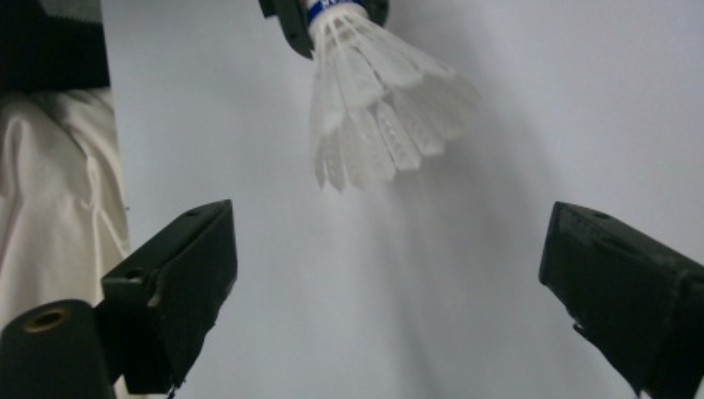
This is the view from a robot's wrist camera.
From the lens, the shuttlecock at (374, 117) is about 12 cm away.
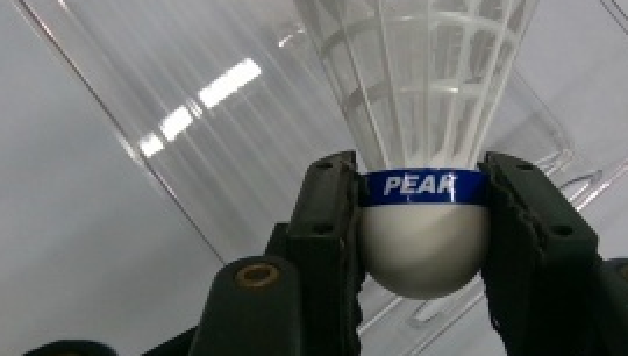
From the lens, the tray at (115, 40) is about 24 cm away.
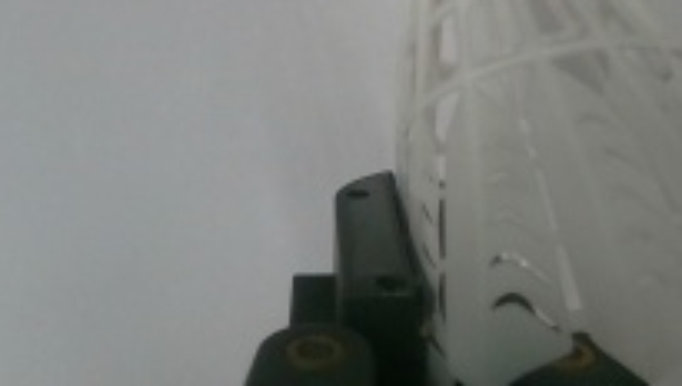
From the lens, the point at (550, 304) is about 8 cm away.
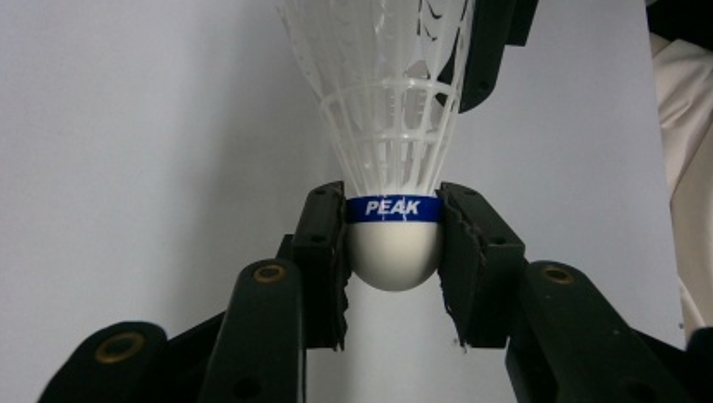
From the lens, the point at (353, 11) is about 8 cm away.
